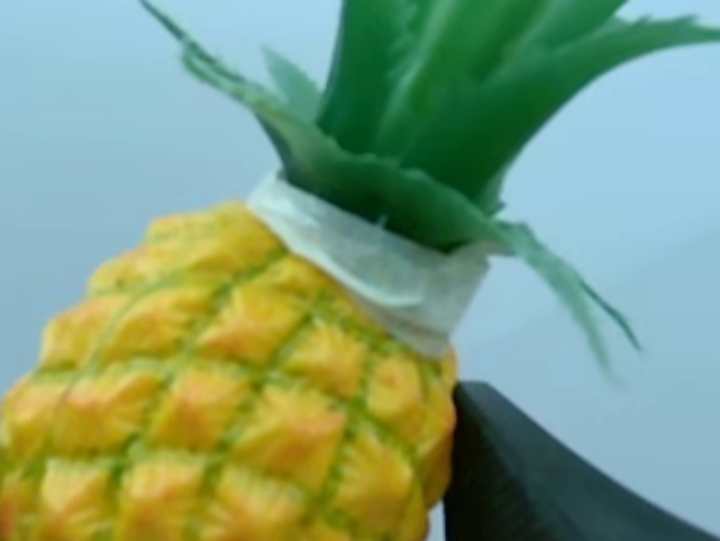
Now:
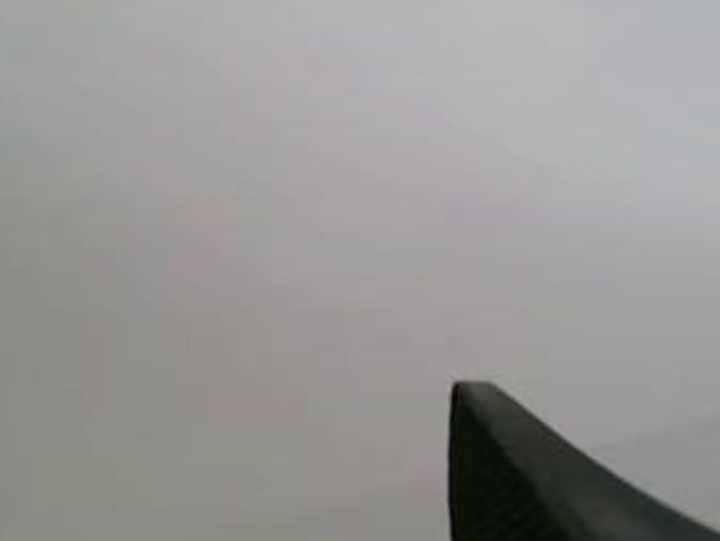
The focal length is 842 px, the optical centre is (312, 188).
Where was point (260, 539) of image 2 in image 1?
[557, 329]
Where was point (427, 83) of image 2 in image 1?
out of view
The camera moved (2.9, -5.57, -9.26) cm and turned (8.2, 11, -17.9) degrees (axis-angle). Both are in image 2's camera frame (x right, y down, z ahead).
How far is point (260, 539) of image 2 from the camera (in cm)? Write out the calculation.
Same point in image 1: (557, 329)
Lens distortion: small
Without the rotation = (557, 329) rotated by (-8.2, -11, 17.9) degrees = (324, 494)
Parallax in x = 324 − 260 = 64 px
Pixels from centre = 324 − 312 = 12 px
Depth = (focal length × move right − pixels from centre × move ahead) ÷ parallax = (842 × 2.9 − 12 × (-9.26)) ÷ 64 = (2441.8 − (-111.12)) ÷ 64 = 2552.92 ÷ 64 = 39.9 cm
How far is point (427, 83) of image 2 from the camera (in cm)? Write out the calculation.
Same point in image 1: out of view, so can't triangulate
Depth ≈ 36.7 cm
